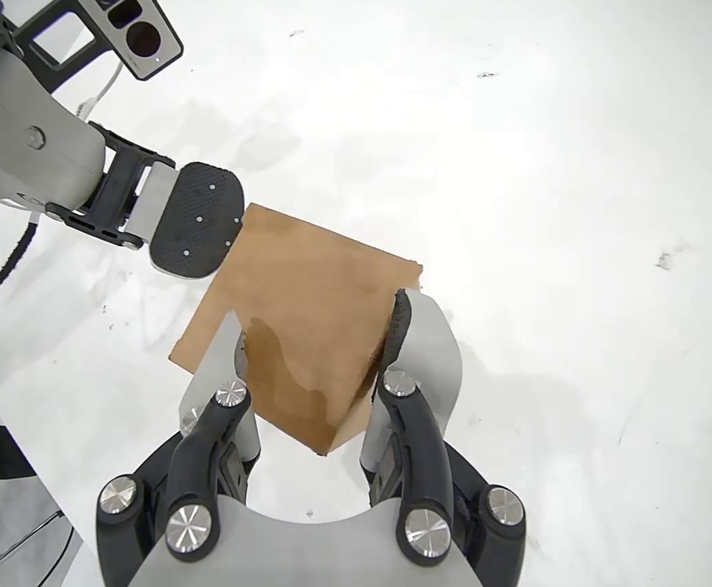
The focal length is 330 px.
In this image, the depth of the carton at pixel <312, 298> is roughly 121 millimetres.
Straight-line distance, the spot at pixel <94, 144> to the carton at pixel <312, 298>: 124 millimetres.
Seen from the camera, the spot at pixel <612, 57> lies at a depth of 212 millimetres.
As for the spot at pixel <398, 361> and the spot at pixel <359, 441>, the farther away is the spot at pixel <359, 441>.
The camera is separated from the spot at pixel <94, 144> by 137 millimetres.
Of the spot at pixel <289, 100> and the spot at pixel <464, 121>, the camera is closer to the spot at pixel <464, 121>.
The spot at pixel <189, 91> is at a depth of 310 millimetres.
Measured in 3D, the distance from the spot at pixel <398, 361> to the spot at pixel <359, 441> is 114 millimetres.
